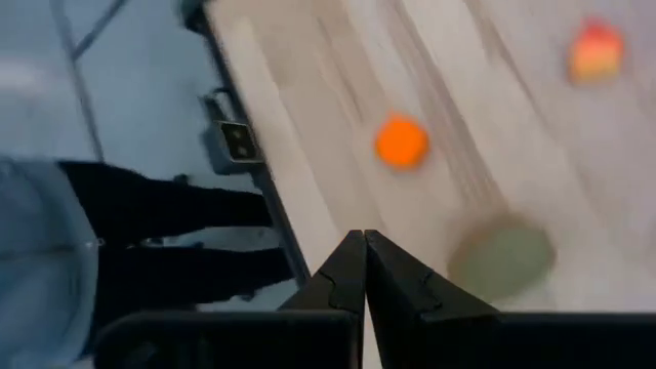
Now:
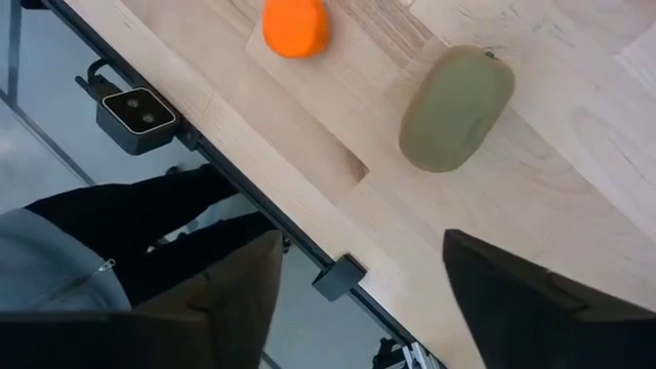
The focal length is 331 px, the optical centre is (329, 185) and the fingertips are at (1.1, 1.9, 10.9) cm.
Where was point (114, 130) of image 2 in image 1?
[214, 149]
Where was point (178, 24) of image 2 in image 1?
[303, 94]
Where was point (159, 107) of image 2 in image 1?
[250, 143]
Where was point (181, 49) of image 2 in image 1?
[294, 112]
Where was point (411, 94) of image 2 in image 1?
[462, 231]
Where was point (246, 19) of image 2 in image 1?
[358, 115]
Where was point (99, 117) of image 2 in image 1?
[210, 136]
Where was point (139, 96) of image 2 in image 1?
[242, 131]
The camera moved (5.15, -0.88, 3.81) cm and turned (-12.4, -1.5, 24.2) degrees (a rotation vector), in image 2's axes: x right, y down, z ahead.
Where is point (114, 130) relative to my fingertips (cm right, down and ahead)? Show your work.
Same point in image 1: (214, 149)
Lens distortion: small
Without the rotation = (214, 149) rotated by (12.4, 1.5, -24.2) degrees = (200, 127)
Disparity in x = 200 - 114 = 86 px
Pixels from centre = 200 - 329 = -129 px
Depth = (focal length * move right - pixels from centre * move ahead) / disparity = (331 * 5.15 - (-129) * 3.81) / 86 = (1704.65 - (-491.49)) / 86 = 2196.14 / 86 = 25.5 cm
Right of the camera: about -16.8 cm
Down from the camera: about -4.3 cm
From the fingertips = (right, down, depth) - fingertips = (-16.8, -4.3, 25.5) - (1.1, 1.9, 10.9) = (-17.9, -6.2, 14.6) cm
Would the fingertips close on that exact spot? no
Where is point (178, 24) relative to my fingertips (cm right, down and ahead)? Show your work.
Same point in image 1: (303, 94)
Lens distortion: small
Without the rotation = (303, 94) rotated by (12.4, 1.5, -24.2) degrees = (256, 33)
Disparity in x = 256 - 178 = 78 px
Pixels from centre = 256 - 329 = -73 px
Depth = (focal length * move right - pixels from centre * move ahead) / disparity = (331 * 5.15 - (-73) * 3.81) / 78 = (1704.65 - (-278.13)) / 78 = 1982.78 / 78 = 25.4 cm
Right of the camera: about -11.8 cm
Down from the camera: about -12.5 cm
From the fingertips = (right, down, depth) - fingertips = (-11.8, -12.5, 25.4) - (1.1, 1.9, 10.9) = (-12.9, -14.4, 14.5) cm
Would the fingertips close on that exact spot? no
